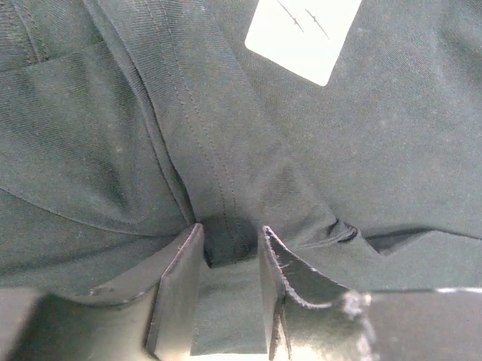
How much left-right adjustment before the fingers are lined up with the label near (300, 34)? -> Around 0.035 metres right.
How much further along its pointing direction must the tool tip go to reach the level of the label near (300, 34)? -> 0.070 metres along the approach axis.
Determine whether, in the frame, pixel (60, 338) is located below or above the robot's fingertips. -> In the frame, pixel (60, 338) is below the robot's fingertips.
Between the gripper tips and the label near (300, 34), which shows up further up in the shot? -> The label near (300, 34) is further up in the shot.
